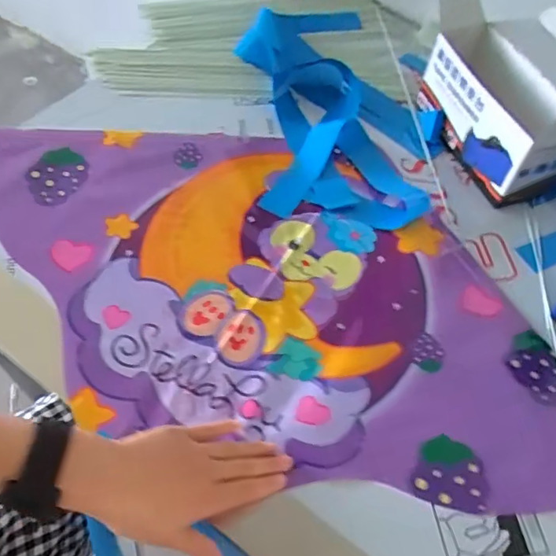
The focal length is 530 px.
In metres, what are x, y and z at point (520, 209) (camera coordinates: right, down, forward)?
(0.302, -0.083, 0.676)

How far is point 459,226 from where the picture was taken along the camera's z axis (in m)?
0.682

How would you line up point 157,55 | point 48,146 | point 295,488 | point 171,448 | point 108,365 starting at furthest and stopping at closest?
point 157,55
point 48,146
point 108,365
point 295,488
point 171,448

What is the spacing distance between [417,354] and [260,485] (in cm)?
21.1

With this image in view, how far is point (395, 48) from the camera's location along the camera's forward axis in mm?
894

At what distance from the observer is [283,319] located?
0.558 metres

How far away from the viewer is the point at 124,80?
784 millimetres

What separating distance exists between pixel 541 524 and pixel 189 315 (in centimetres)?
38.7

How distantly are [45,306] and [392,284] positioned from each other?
388 mm

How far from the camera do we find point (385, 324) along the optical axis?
0.551 m

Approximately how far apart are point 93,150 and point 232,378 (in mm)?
361

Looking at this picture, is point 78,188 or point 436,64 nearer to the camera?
point 78,188

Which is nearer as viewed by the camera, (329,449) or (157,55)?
(329,449)

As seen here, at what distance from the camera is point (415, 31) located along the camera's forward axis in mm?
882

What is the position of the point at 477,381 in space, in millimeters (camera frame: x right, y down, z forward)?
(203, 106, 530)

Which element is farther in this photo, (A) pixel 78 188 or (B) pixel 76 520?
(A) pixel 78 188

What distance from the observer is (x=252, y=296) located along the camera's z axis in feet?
1.871

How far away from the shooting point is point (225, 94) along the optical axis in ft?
2.502

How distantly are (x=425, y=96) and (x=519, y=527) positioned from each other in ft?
1.839

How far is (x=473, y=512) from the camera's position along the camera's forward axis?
453mm

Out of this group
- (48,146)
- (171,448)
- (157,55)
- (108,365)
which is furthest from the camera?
(157,55)

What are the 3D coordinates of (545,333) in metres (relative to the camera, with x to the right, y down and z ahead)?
(0.291, 0.061, 0.574)
